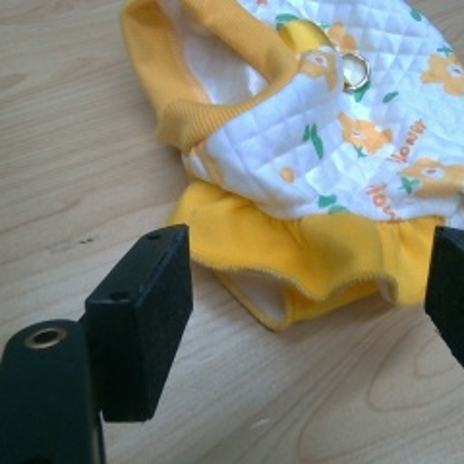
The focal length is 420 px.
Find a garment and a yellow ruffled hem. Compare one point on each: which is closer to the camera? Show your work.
Garment: pixel (331, 169), depth ~ 16.9 cm
Yellow ruffled hem: pixel (325, 258), depth ~ 13.6 cm
Compare the depths: 13.6 < 16.9
Answer: yellow ruffled hem
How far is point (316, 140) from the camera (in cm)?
16.5
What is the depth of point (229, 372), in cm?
14.4
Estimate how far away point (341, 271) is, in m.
0.128
